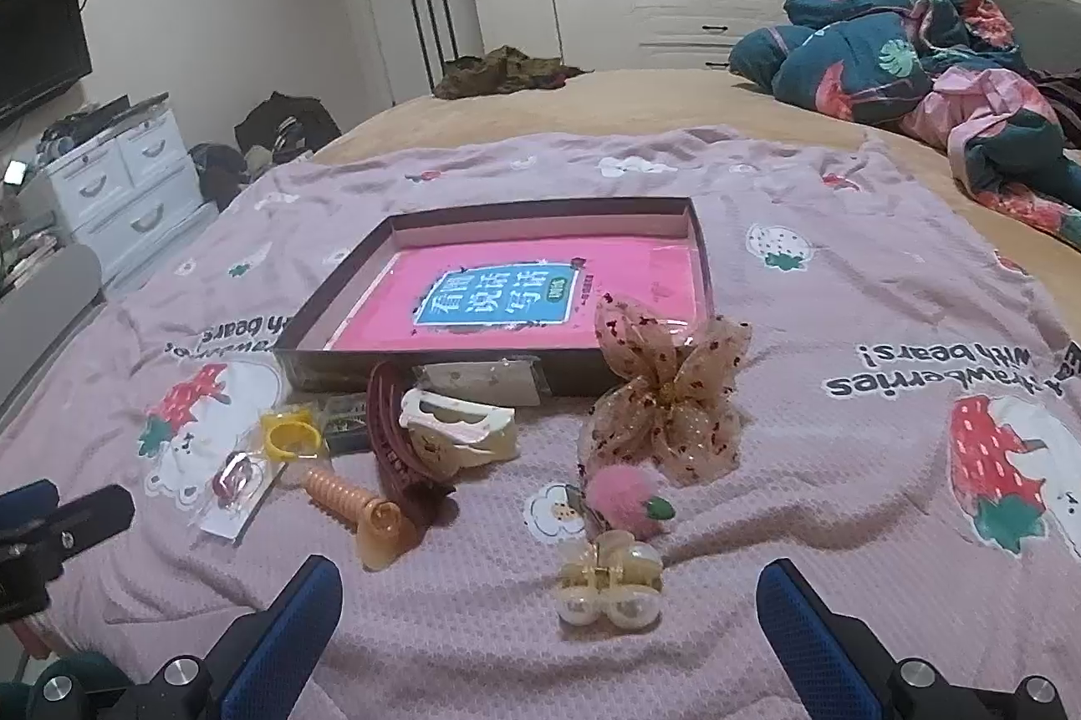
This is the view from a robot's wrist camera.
**Question:** Is the pink pompom more than 0.6 inches in width?
1. No 2. Yes
**Answer:** 2

**Question:** What distance is there between the dotted gauze bow at x=671, y=413 and the pearly clip at x=453, y=436?
1. 4.6 inches 2. 8.2 inches
**Answer:** 1

**Question:** From the camera, how far is the pearly clip at x=453, y=436?
1. 5.1 inches 2. 22.7 inches 3. 10.7 inches
**Answer:** 3

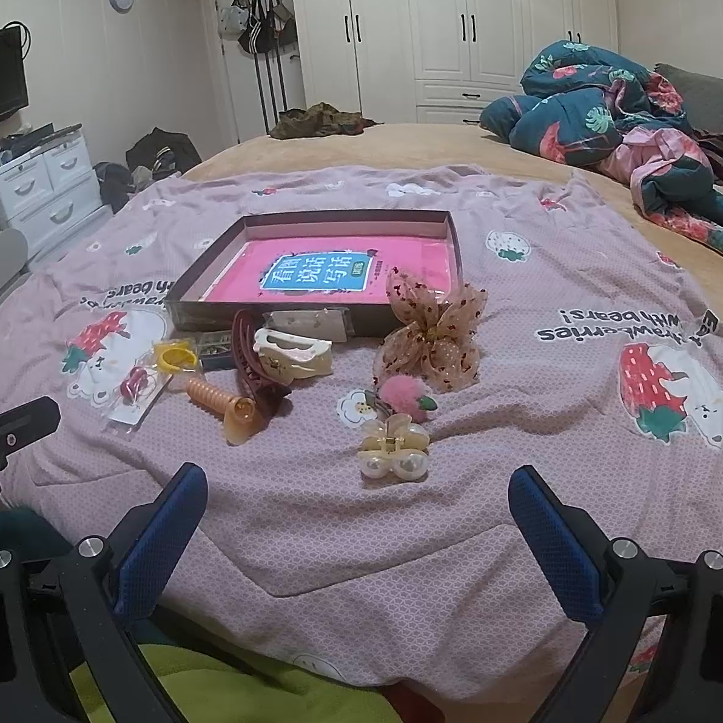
**Question:** What distance is there between the pearly clip at x=288, y=357 and the pink pompom at x=403, y=392?
1. 4.0 inches 2. 1.9 inches
**Answer:** 1

**Question:** From the camera, how far is the pearly clip at x=288, y=357?
1. 8.2 inches 2. 11.7 inches
**Answer:** 2

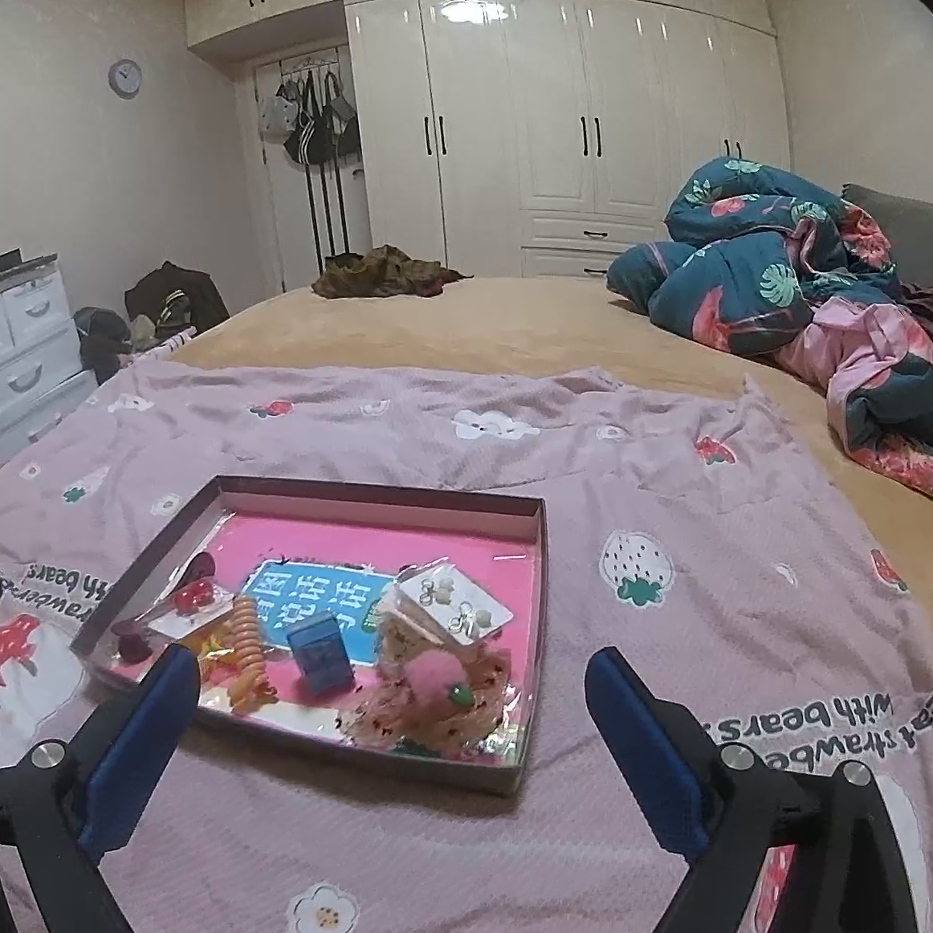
**Question:** What distance is there between the lilac blanket at x=291, y=894 and the small blue box at x=314, y=640?
1. 3.3 inches 2. 5.8 inches 3. 10.1 inches 4. 1.9 inches
**Answer:** 2

**Question:** From the camera, how far is the lilac blanket?
1. 12.5 inches 2. 7.4 inches
**Answer:** 2

